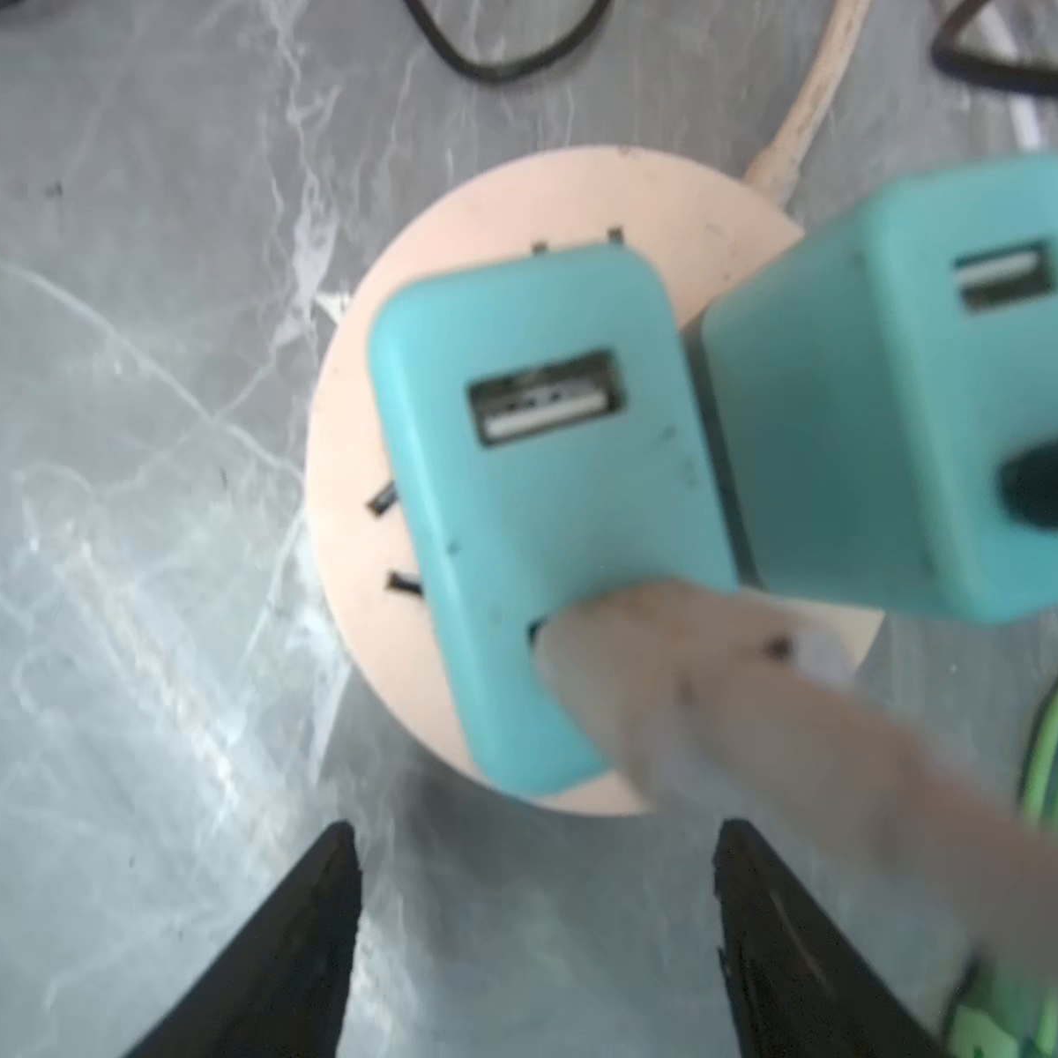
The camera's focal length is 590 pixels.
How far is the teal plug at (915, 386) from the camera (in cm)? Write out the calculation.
True size ≈ 3.7 cm
Endpoints: (875, 195), (964, 618)
Size in pixels = √((964 - 875)² + (618 - 195)²) = 432 px
Distance = focal length × true size / size in pixels = 590 × 3.7 / 432 = 5.1 cm
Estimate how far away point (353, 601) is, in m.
0.088
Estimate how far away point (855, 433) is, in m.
0.061
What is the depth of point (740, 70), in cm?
13.2
